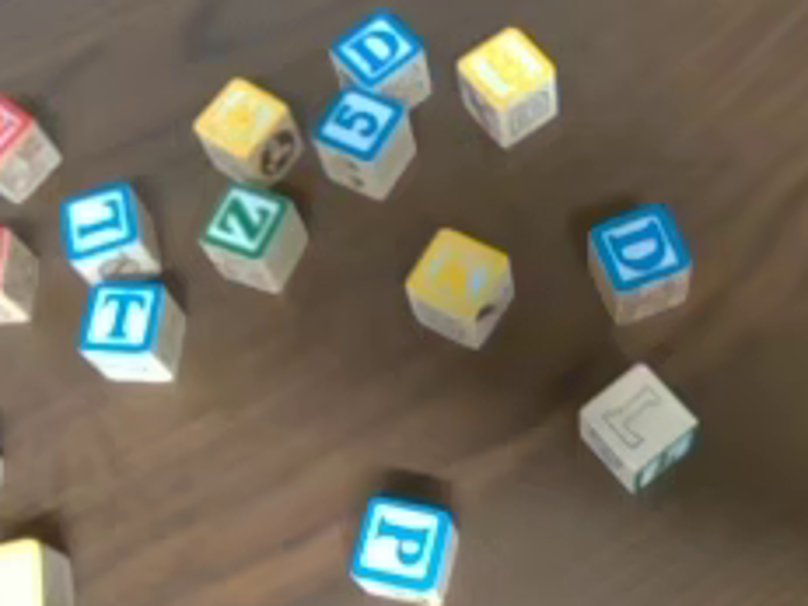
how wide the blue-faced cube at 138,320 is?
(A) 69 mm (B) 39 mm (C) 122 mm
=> B
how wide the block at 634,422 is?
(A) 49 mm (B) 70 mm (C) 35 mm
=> C
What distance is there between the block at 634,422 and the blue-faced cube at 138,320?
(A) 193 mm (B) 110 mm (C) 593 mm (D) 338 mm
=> A
